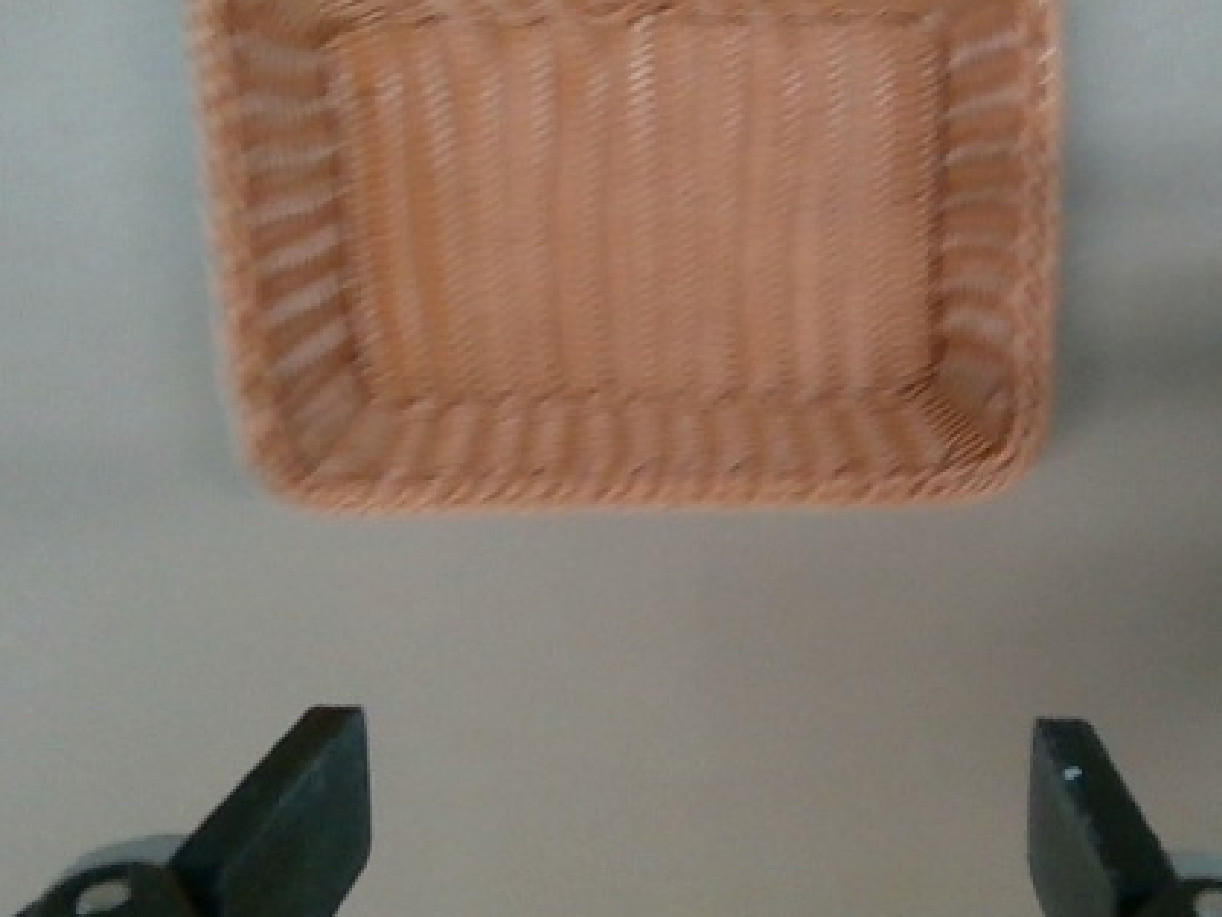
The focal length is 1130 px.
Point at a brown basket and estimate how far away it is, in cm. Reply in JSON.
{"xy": [618, 208], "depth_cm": 51.7}
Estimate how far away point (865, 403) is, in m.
0.540
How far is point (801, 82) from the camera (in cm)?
51.1
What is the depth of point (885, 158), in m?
0.520
